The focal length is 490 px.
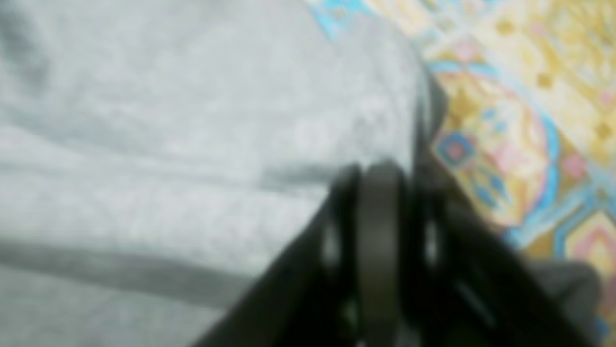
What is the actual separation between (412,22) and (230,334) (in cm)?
19.4

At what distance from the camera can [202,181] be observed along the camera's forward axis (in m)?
0.187

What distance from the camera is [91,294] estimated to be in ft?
0.604

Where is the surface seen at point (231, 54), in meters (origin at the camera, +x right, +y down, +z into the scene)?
(-0.030, -0.048, 0.218)

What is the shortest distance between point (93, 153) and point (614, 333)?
205 millimetres

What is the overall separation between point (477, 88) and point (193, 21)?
12.4 centimetres

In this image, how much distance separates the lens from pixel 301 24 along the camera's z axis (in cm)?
22.0

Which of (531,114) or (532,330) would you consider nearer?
(532,330)

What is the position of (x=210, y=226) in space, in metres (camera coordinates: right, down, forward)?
(-0.032, 0.018, 0.173)

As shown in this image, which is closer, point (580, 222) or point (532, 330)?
point (532, 330)

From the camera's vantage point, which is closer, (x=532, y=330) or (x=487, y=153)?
(x=532, y=330)

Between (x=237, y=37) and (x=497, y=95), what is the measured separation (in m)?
0.113

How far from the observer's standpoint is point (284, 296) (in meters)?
0.080

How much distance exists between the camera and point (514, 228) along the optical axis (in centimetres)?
18.1

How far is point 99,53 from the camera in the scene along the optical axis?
22.5 cm

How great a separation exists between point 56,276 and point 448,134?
156mm

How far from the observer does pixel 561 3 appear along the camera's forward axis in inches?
8.75

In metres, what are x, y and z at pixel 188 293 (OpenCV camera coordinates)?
(-0.040, 0.042, 0.176)

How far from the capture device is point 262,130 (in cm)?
19.7

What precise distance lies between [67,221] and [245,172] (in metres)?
0.061

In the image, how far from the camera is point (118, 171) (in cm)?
19.7
